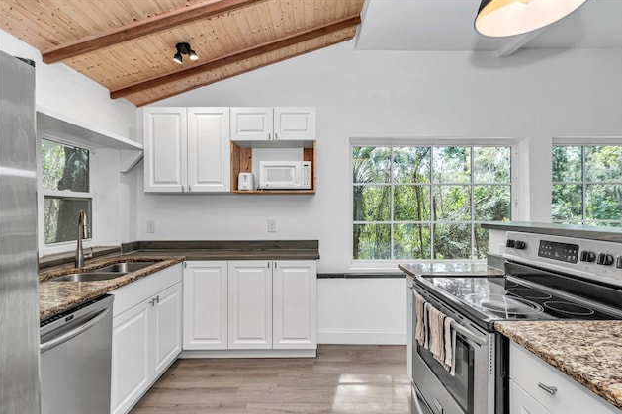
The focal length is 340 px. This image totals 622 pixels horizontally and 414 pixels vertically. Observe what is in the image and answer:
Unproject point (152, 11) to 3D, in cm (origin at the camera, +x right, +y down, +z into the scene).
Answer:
(-96, -119, 205)

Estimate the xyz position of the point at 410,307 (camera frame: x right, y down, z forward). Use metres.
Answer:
(0.60, 0.61, 2.04)

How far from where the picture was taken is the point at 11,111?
80cm

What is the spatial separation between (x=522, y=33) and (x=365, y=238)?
88.1 inches

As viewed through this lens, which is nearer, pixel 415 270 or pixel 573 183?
pixel 415 270

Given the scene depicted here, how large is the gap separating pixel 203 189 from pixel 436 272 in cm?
202

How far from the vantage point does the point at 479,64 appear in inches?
128

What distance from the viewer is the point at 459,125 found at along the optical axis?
324 centimetres

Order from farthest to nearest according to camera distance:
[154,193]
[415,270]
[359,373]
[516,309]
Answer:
[154,193] → [359,373] → [415,270] → [516,309]

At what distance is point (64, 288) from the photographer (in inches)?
66.8

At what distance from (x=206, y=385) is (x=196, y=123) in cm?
209

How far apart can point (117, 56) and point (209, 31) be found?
0.67 metres

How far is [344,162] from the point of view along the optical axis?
3.24m

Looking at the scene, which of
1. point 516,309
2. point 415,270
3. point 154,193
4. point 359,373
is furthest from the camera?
point 154,193

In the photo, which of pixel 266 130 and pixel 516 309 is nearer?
pixel 516 309

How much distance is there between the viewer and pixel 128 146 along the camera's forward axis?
2.84m

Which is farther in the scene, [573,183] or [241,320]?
[573,183]

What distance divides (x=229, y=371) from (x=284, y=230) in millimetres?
1279

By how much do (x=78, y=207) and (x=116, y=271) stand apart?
659 millimetres

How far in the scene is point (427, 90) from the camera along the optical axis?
324 centimetres

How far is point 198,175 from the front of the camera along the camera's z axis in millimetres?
2962

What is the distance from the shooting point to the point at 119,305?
73.6 inches

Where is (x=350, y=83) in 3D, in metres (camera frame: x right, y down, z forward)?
(0.38, -1.19, 3.25)
